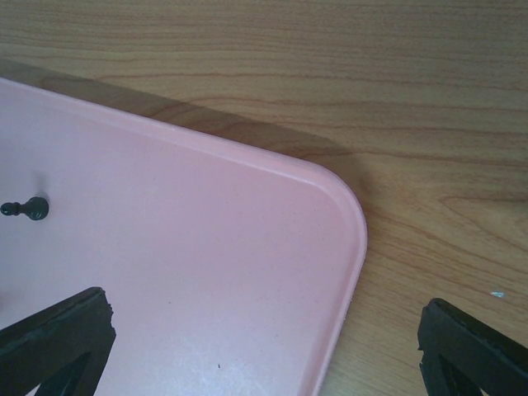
the tiny black pawn sideways correction ... 0.15 meters left.
the pink tray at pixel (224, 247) left or right of hand ... Left.
end effector to the tiny black pawn axial ... 0.11 meters.
fingers to the pink tray forward along the gripper's pointing direction ... 0.07 meters.
